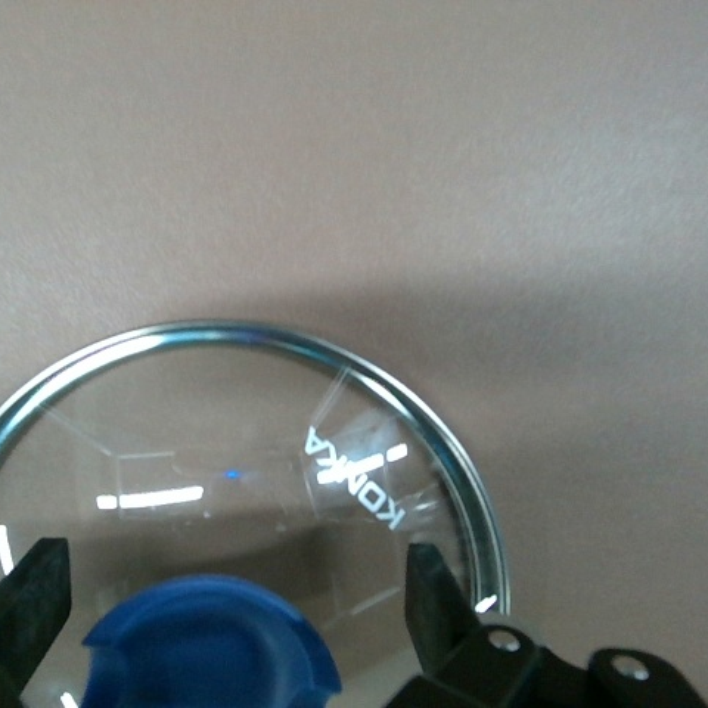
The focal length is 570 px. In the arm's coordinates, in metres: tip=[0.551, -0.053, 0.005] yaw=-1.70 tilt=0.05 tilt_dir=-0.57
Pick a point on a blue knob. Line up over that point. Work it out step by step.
Blue knob: pixel (213, 649)
Going straight down, the gripper lands at: (238, 576)
Offset right in the image ≈ -0.004 m
Offset up in the image ≈ -0.005 m
Image right, in the arm's axes = (cos(yaw), sin(yaw)) = (cos(-1.70), sin(-1.70)) = (-0.129, -0.992)
Image up, in the arm's axes = (-sin(yaw), cos(yaw)) = (0.992, -0.129)
Move = offset right × image right + offset up × image up = -0.004 × (-0.129, -0.992) + (-0.005) × (0.992, -0.129) = (-0.004, 0.005) m
Goal = tip + move = (0.551, -0.053) + (-0.004, 0.005) = (0.547, -0.048) m
Length of the move = √((-0.004)² + 0.005²) = 0.006 m
Lined up before the move (within 0.02 m)? 0.006 < 0.02, so yes
